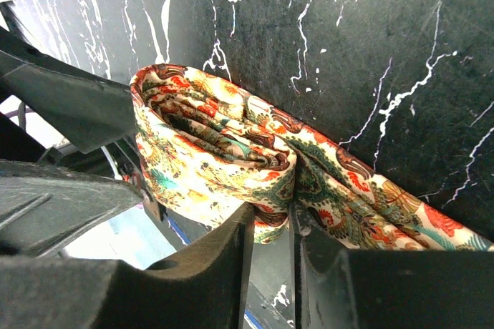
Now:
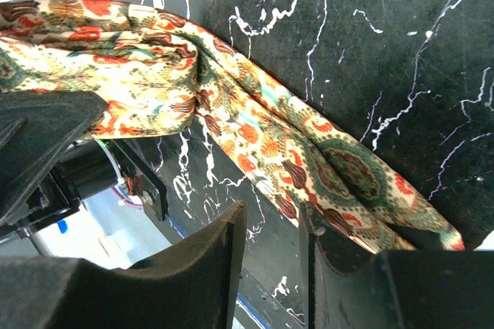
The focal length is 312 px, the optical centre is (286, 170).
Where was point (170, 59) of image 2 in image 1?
moved
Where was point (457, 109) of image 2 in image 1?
out of view
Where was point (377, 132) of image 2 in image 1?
[386, 113]
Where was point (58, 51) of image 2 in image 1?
moved
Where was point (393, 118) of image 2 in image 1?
[406, 93]
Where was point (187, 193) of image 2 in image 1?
hidden
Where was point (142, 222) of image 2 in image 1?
[144, 222]
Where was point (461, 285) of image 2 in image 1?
on the gripper
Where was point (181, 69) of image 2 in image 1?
moved
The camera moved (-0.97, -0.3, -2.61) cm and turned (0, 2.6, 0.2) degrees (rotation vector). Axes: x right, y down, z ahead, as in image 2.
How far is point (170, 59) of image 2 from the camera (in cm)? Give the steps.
Same point in image 1: it moved, so can't triangulate
Depth by eye: about 15.6 cm
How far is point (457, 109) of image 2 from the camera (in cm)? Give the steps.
Same point in image 1: out of view, so can't triangulate
Depth by eye: about 10.4 cm
